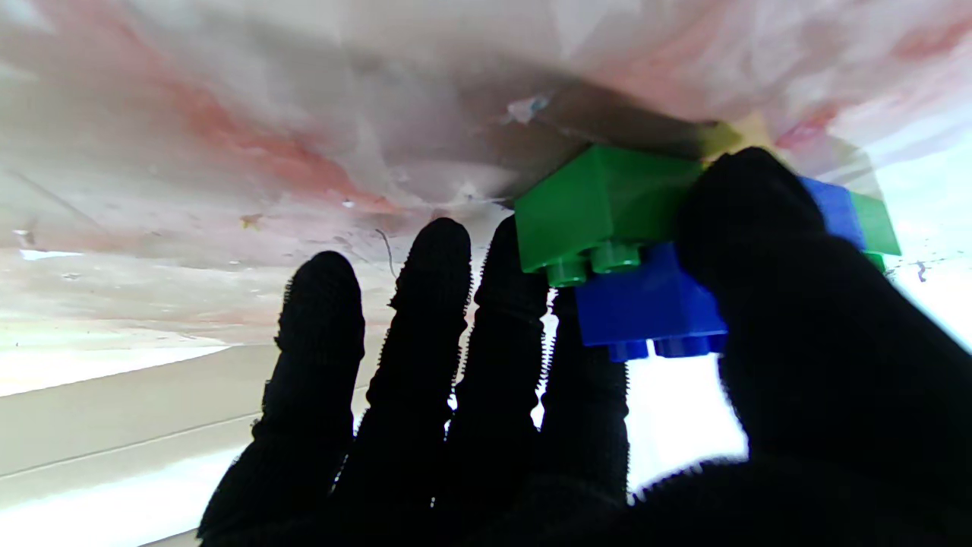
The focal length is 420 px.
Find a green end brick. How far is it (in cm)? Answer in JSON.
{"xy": [598, 210], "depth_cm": 8.2}
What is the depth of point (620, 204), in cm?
8.1
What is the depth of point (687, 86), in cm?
6.9
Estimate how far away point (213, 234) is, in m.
0.11
